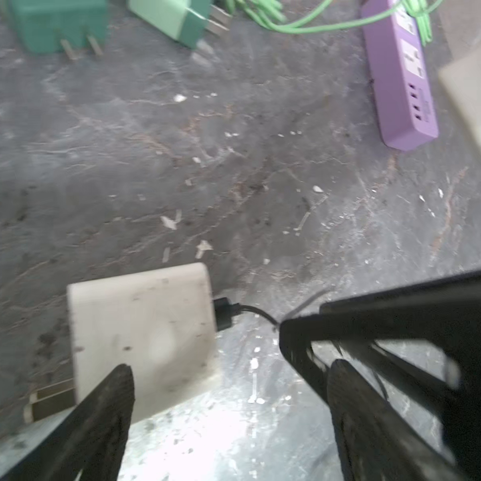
Which appears later when sweeping across the photo from right to left, the power strip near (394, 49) or the plug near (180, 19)?
The plug.
After the power strip and the plug trade places, the plug ends up on which side of where it started in the image, right or left?
Right.
If a fog effect that thickens with distance were added to this image, which of the plug or the power strip would stay more clearly visible?
The plug.
Which wording, closer to or farther from, turns 'the power strip is ___ the lens than the plug' into an incorrect statement?
Closer to.
